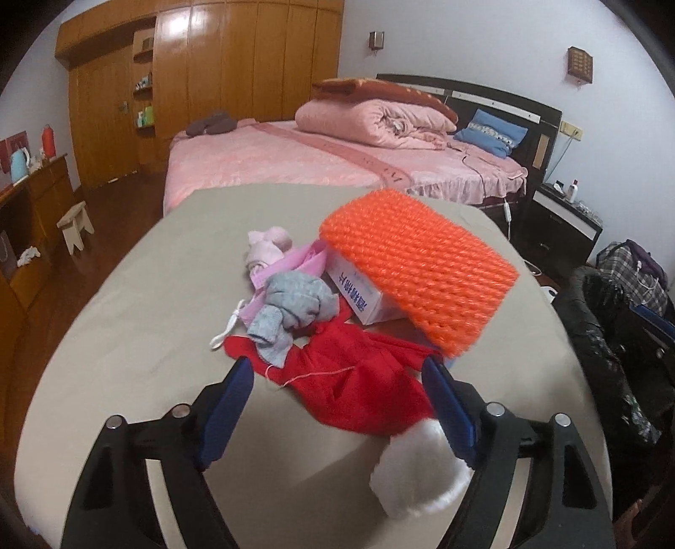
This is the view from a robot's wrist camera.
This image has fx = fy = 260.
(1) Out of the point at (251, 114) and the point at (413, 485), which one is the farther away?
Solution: point at (251, 114)
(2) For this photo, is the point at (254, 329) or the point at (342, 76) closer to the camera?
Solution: point at (254, 329)
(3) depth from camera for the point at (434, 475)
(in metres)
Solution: 0.080
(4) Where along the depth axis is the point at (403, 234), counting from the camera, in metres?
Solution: 0.187
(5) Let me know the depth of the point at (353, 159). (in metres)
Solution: 0.840
